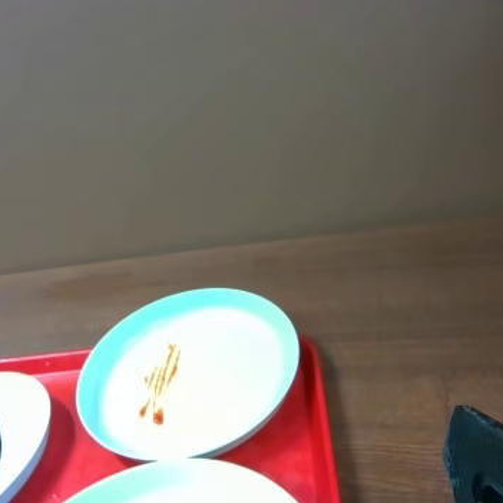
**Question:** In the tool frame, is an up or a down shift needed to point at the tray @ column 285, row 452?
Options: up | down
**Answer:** down

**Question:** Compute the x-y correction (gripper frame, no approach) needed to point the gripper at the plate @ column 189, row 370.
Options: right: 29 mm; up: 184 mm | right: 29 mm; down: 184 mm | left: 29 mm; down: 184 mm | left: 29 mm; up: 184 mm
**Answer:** left: 29 mm; down: 184 mm

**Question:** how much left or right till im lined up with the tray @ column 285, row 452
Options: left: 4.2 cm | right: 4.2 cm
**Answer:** right: 4.2 cm

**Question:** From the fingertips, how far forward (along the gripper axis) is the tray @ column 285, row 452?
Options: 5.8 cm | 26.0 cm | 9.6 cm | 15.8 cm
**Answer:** 15.8 cm

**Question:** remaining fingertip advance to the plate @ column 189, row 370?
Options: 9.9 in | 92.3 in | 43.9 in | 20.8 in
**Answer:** 9.9 in

